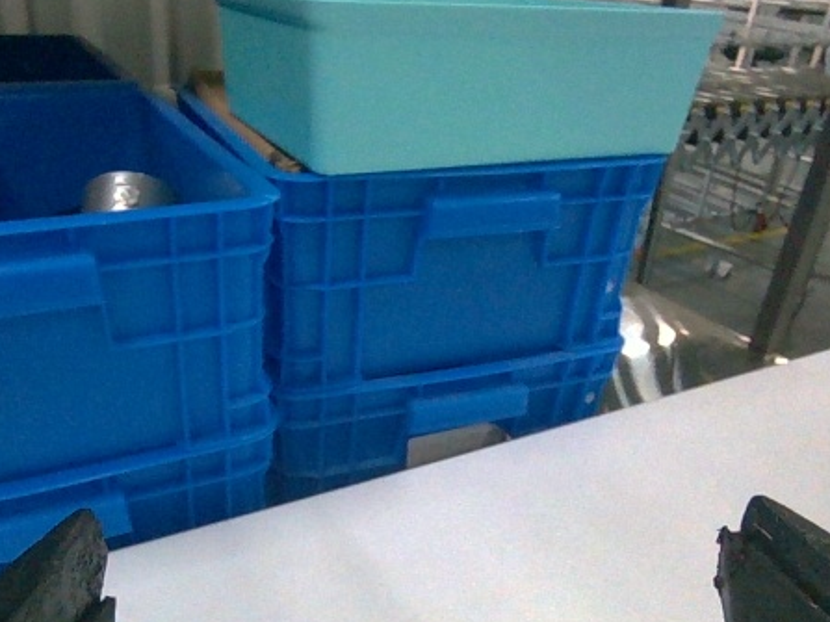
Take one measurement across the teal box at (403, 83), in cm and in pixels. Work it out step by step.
True span ≈ 35.0 cm
Opposite edges: (227, 76), (691, 95)
Span in pixels = sqrt((691 - 227)^2 + (95 - 76)^2) = 464 px
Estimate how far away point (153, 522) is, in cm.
48.9
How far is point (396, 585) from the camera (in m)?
0.452
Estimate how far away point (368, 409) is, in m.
0.569
